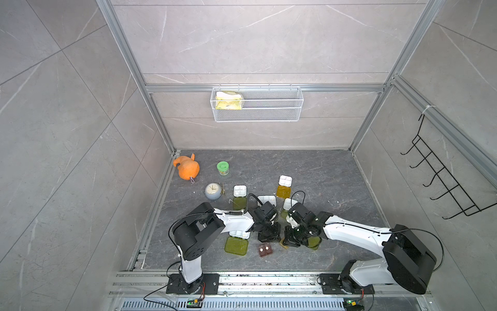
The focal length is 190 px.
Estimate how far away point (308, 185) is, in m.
1.059
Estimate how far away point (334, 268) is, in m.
0.797
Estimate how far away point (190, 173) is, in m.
1.029
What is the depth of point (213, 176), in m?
1.100
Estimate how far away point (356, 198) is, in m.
1.006
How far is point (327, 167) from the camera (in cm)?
114.5
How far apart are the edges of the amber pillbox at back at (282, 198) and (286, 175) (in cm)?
13.7
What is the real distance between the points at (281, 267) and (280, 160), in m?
0.604
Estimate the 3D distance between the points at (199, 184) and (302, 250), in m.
0.629
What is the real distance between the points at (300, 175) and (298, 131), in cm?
27.3
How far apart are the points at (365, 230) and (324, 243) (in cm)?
39.1
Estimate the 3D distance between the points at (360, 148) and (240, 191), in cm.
84.0
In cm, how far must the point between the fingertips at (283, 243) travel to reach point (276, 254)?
5.7
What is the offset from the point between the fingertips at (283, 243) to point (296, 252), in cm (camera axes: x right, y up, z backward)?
5.9, -4.2, -0.5
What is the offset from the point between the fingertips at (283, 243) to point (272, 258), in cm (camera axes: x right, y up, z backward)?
-4.9, -5.8, 0.8
